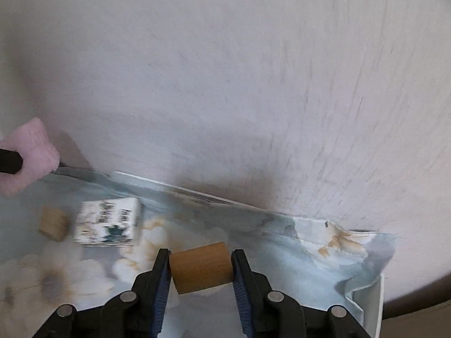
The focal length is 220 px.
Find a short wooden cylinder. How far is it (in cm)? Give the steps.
Pixel: (202, 268)
Opposite edges: (172, 275), (231, 261)
Apparent span = √((231 - 172)² + (275 - 261)²) = 61 px
True span ≈ 3.2 cm
Depth = focal length × true span / apparent span = 220 × 3.2 / 61 = 11.5 cm
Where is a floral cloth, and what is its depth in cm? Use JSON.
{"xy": [206, 335], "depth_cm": 14.6}
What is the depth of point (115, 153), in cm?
18.4
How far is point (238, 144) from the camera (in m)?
0.133
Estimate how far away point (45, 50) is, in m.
0.105
